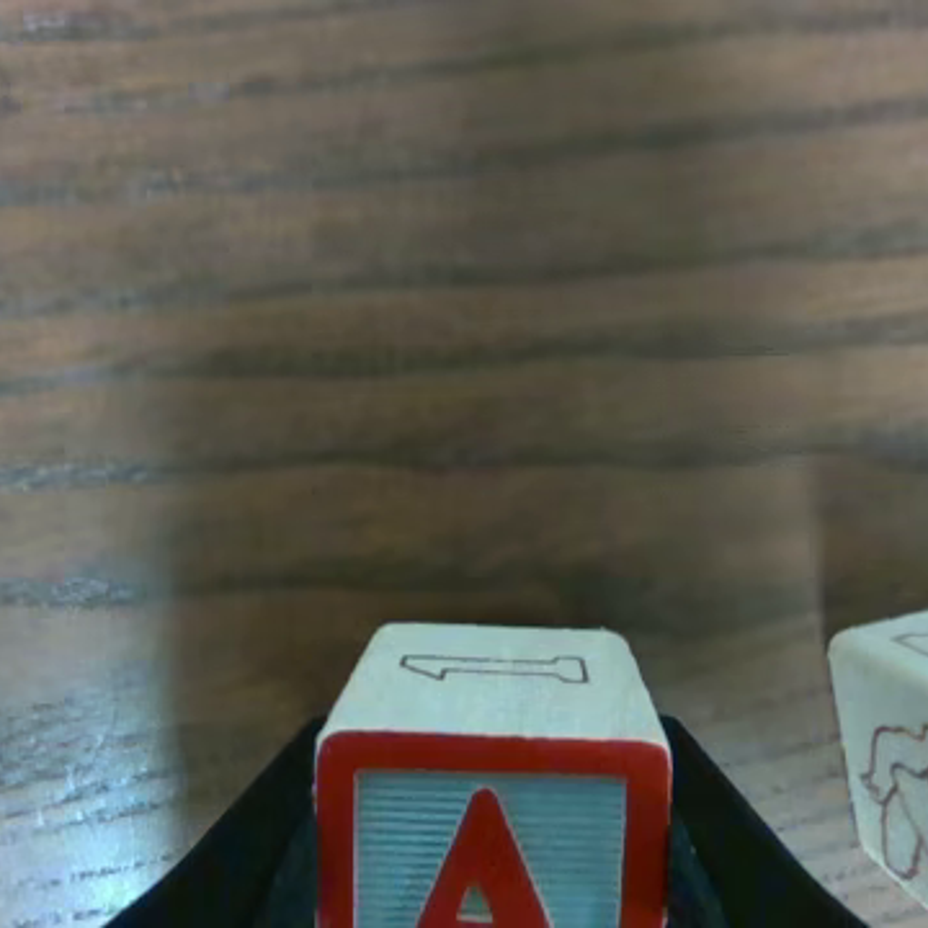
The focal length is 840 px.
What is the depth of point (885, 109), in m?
0.107
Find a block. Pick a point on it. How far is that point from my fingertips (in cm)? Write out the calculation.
Where the fingertips would meet: at (475, 761), depth ~ 9.5 cm
Block: at (491, 743), depth ~ 7.1 cm
Forward = object depth - fingertip depth = 7.1 - 9.5 = -2.4 cm
Right of the fingertips ~ 0.2 cm
Down from the fingertips ~ -1.0 cm
Straight-line distance = sqrt(forward**2 + right**2 + down**2) = sqrt((-2.4)**2 + 0.2**2 + (-1.0)**2) = 2.6 cm
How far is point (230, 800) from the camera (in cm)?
10.3
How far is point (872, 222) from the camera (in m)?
0.108
